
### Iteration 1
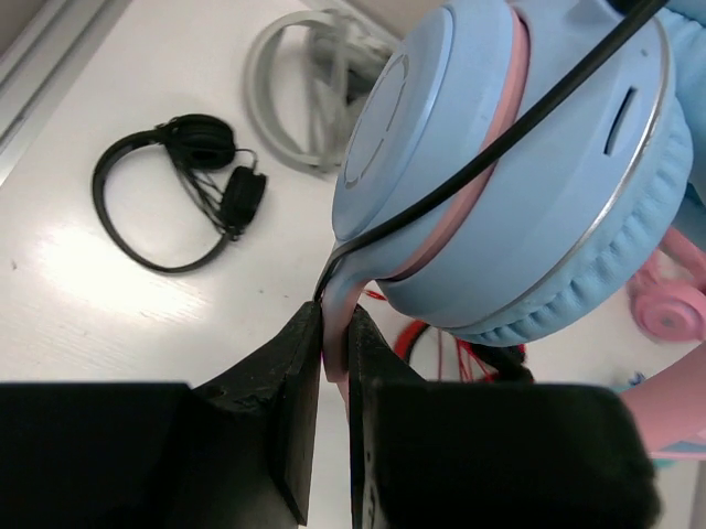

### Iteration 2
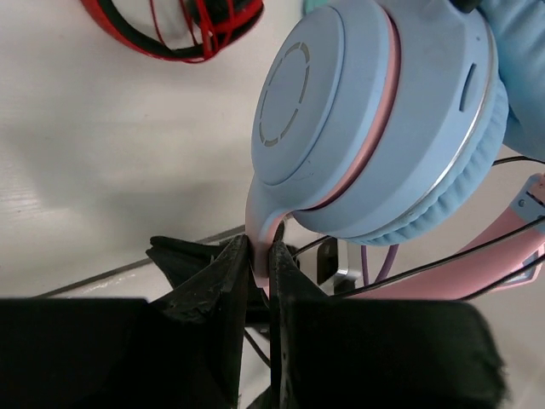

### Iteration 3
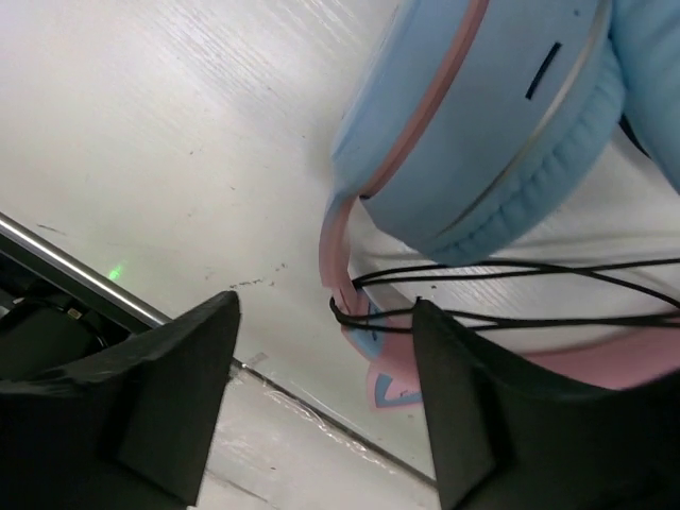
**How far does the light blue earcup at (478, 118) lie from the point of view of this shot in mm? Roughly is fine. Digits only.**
92

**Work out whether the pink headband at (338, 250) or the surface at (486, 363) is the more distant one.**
pink headband at (338, 250)

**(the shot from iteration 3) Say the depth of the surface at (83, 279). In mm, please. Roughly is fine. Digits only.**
253

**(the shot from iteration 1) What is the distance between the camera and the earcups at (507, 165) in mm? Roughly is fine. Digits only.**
85

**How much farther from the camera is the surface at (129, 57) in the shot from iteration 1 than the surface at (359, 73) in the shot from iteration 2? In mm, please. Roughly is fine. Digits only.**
405

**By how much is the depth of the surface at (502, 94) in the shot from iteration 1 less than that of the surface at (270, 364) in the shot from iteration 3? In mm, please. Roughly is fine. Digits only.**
184

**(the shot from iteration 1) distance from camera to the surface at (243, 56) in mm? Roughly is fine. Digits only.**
533

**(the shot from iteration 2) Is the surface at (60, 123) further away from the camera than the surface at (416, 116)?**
Yes.

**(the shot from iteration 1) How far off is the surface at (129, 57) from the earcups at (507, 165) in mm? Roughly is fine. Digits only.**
536

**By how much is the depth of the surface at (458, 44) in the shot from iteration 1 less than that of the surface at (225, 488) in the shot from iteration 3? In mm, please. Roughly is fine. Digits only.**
287

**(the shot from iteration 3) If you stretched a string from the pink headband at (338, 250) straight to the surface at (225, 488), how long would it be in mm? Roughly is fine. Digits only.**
322

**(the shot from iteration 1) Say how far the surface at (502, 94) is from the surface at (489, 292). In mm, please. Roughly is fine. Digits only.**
41

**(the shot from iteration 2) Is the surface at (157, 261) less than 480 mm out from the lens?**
Yes.

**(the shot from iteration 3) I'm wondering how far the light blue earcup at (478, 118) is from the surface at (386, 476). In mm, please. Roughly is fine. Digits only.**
300

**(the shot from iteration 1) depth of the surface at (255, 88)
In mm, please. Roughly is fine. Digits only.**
475

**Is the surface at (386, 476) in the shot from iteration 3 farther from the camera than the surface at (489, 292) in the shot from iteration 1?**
Yes.

